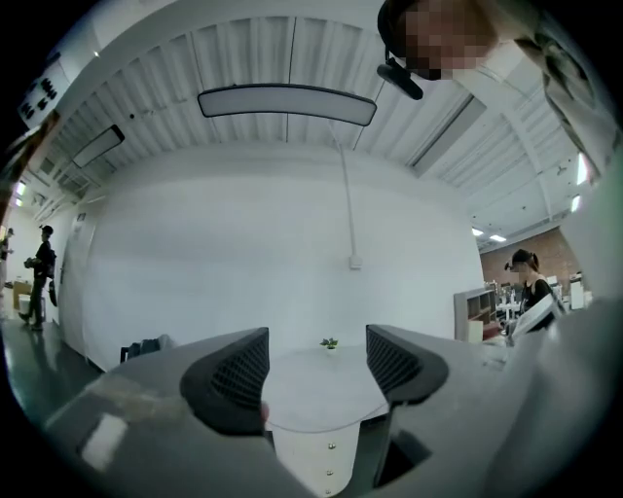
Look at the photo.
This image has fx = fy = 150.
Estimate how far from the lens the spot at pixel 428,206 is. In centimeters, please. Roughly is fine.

134 cm, roughly.

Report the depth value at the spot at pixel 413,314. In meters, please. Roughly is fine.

0.99 m.

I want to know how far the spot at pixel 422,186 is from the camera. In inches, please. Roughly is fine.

It's about 56 in away.

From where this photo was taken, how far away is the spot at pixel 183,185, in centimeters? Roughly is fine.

Depth: 98 cm.

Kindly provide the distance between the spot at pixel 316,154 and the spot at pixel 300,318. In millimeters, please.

~1420 mm

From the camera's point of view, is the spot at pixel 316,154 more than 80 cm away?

yes

